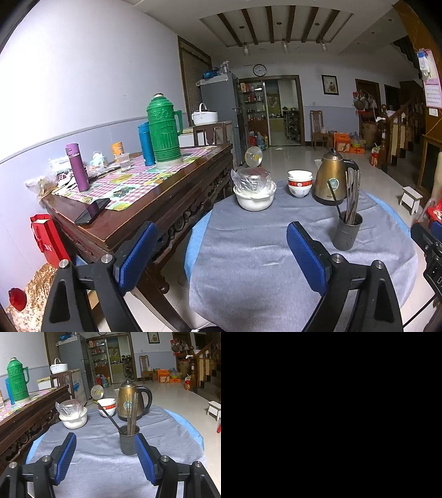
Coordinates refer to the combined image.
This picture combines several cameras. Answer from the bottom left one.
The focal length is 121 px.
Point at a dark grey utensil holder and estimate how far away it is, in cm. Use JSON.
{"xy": [129, 440], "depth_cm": 41.1}
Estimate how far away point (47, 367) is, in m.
2.431
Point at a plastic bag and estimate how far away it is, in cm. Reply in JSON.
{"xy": [74, 416], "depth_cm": 66.3}
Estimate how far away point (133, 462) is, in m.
0.397
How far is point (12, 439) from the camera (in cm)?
45.1
